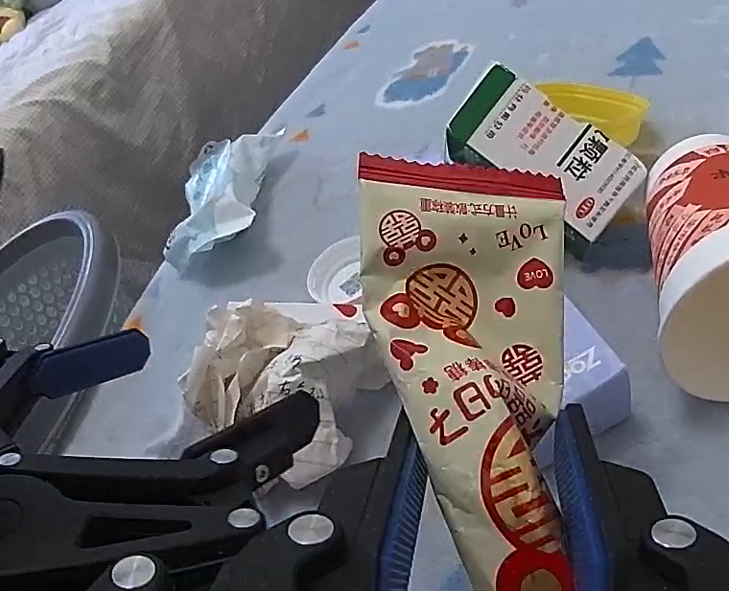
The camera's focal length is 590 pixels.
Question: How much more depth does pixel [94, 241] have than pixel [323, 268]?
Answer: 72 millimetres

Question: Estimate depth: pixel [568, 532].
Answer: 94 millimetres

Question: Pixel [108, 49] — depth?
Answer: 708 millimetres

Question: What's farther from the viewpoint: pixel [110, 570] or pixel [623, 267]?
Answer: Pixel [623, 267]

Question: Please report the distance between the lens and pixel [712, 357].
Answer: 157 millimetres

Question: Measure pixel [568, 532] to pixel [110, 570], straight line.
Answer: 76 millimetres

